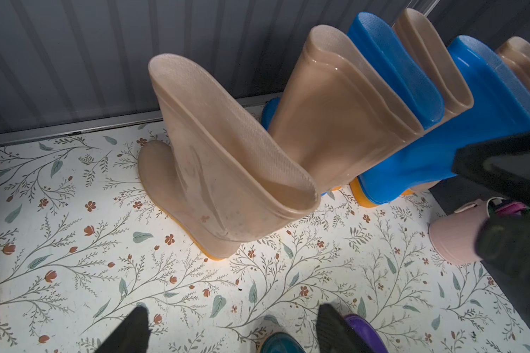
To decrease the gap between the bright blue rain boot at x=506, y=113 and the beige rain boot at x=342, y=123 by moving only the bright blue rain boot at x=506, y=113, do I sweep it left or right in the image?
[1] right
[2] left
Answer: [2]
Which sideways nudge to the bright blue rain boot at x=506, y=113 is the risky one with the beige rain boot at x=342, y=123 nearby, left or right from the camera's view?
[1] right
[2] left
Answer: [2]
